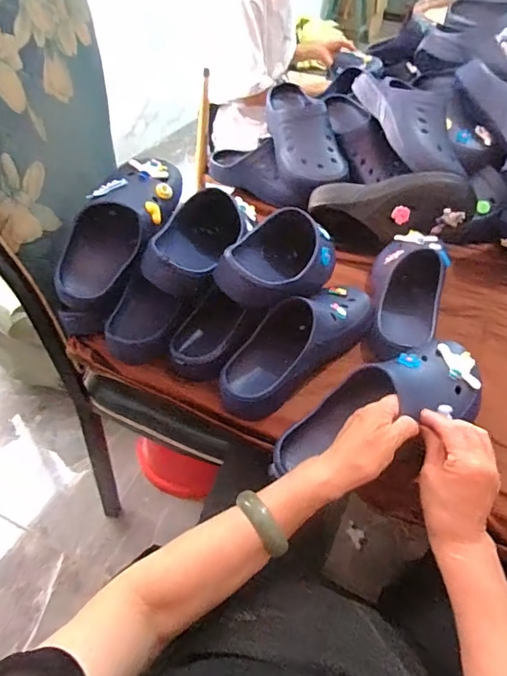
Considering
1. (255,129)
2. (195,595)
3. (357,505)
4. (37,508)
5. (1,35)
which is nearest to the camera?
(195,595)

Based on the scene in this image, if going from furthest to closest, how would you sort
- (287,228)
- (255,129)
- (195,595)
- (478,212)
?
(255,129)
(478,212)
(287,228)
(195,595)

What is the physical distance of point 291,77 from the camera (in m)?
2.05

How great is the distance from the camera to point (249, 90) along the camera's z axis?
1289 mm

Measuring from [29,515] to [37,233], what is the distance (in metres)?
2.34

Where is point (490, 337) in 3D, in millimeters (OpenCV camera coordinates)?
(336, 0, 662)

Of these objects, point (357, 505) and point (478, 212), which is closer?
point (478, 212)

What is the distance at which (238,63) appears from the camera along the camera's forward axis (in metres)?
1.26

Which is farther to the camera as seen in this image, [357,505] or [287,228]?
[357,505]

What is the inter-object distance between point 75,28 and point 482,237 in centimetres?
73.9

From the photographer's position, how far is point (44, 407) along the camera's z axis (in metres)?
1.31

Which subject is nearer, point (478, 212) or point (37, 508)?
point (478, 212)

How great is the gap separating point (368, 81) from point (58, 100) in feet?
1.86

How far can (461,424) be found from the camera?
45.8 cm

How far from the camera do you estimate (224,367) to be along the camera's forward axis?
0.59 meters

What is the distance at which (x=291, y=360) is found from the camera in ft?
1.89

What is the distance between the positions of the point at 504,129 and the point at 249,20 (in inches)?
28.91

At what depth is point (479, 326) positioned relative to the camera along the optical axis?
0.67 m

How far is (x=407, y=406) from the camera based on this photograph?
0.49 meters

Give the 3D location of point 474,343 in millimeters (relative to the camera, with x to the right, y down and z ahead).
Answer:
(311, 7, 657)

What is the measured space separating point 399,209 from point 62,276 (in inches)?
21.36

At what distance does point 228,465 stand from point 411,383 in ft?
0.87

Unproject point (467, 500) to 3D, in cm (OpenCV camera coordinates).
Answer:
(19.2, 14.6, 41.8)
